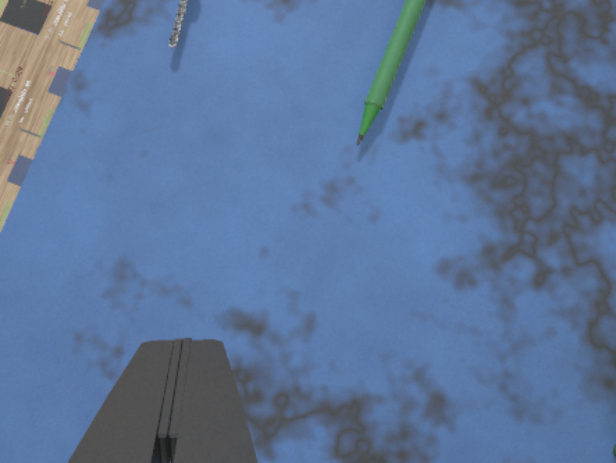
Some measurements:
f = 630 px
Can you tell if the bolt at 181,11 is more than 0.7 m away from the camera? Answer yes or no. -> No
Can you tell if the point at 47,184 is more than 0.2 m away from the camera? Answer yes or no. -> Yes
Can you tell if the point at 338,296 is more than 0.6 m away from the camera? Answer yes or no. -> No
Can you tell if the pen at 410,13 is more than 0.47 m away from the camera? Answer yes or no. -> No
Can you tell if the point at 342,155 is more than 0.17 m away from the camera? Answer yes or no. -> Yes
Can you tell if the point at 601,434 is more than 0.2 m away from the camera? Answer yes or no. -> Yes
